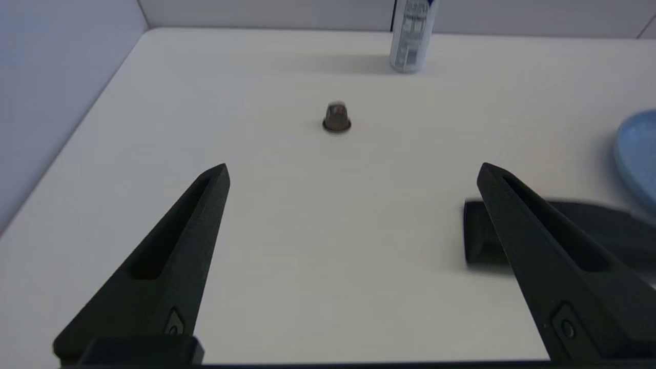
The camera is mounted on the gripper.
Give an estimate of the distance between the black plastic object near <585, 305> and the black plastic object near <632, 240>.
285 mm

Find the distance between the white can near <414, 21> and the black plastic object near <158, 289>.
442 mm

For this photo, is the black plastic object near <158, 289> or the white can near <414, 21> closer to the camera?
the black plastic object

